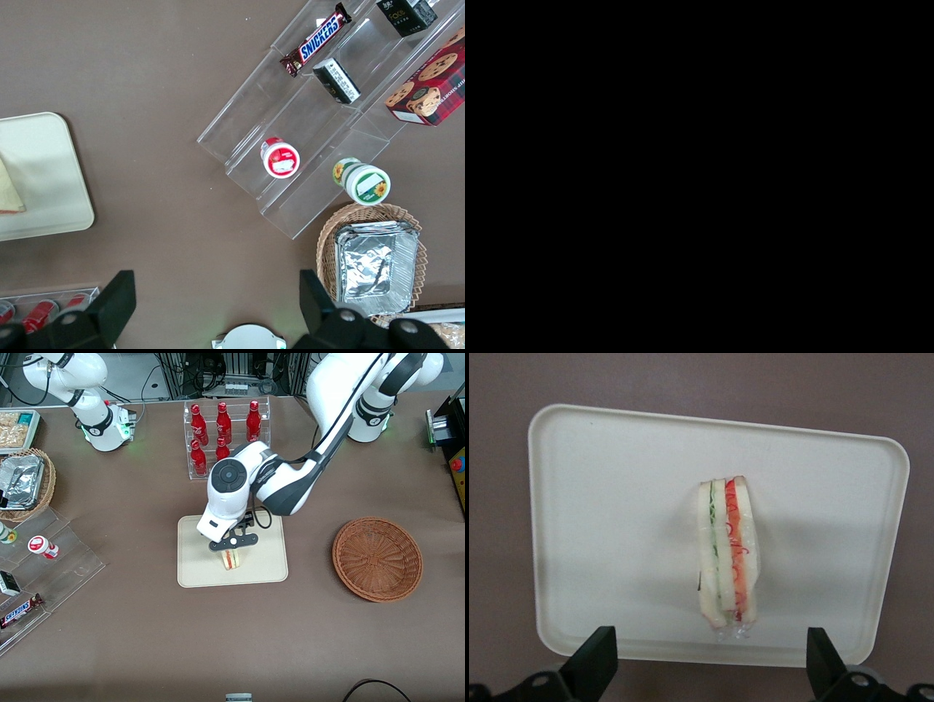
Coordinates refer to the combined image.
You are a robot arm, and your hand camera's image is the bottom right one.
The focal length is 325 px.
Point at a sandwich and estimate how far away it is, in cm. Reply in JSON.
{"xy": [728, 557], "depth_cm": 27.8}
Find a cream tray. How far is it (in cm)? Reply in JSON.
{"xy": [612, 532], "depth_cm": 34.0}
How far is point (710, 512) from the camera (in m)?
0.300
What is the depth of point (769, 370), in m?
0.315
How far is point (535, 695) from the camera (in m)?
0.097
